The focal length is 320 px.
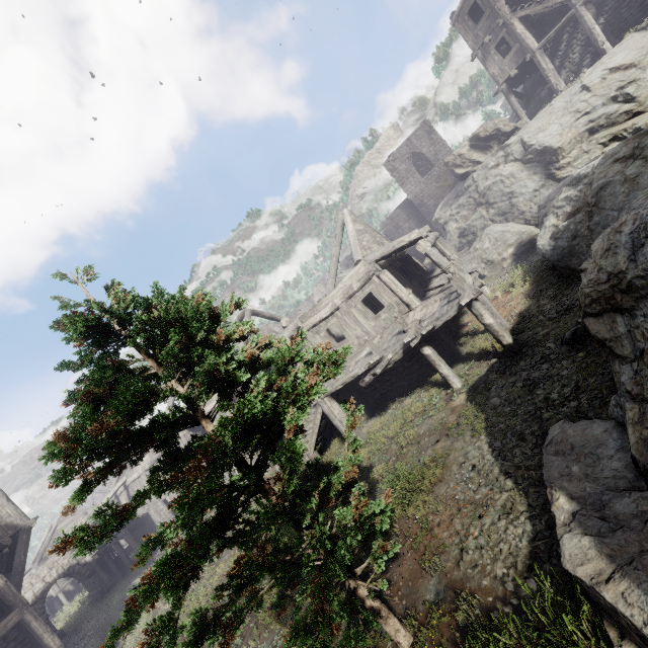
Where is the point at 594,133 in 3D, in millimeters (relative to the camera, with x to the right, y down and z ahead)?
(13022, -9176, 15578)

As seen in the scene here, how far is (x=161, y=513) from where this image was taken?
25.1 m

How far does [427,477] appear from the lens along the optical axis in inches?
324

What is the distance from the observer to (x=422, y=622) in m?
5.62

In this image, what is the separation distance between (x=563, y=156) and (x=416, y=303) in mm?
11387

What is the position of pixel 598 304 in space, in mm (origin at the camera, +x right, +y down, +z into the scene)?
(4769, -343, 5621)

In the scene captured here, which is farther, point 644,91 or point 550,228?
point 644,91

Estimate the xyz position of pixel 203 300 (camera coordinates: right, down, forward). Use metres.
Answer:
(-1.95, -0.38, 5.22)

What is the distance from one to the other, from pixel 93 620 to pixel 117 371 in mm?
26470

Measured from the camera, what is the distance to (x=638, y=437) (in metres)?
4.30

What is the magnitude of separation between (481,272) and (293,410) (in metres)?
18.9

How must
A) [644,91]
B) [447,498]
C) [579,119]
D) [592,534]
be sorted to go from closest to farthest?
[592,534], [447,498], [644,91], [579,119]

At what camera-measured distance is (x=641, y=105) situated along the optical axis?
14.3 meters

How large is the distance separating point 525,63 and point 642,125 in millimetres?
10765

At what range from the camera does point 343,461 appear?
570 cm

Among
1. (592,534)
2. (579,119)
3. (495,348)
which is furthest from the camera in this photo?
(579,119)

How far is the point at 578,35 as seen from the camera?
19422mm

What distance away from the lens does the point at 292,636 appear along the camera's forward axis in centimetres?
371

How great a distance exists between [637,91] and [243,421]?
70.2 feet

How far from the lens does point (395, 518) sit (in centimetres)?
808

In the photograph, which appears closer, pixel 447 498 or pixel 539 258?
pixel 447 498

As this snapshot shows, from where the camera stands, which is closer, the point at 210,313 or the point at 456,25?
the point at 210,313

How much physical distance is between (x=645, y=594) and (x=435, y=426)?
732 cm
